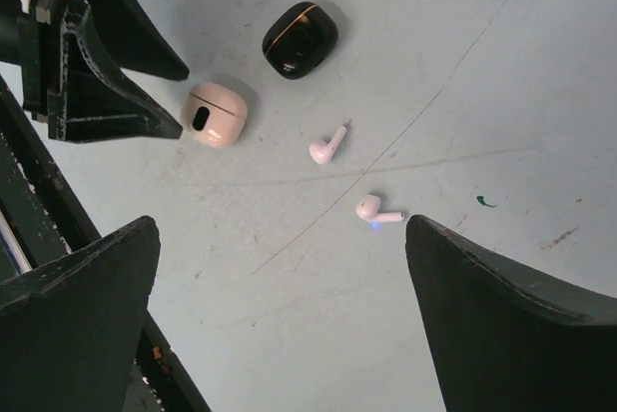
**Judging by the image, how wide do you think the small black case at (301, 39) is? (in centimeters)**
5.2 centimeters

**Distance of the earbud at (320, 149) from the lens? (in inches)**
11.8 inches

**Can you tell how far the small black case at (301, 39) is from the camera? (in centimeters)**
30.2 centimeters

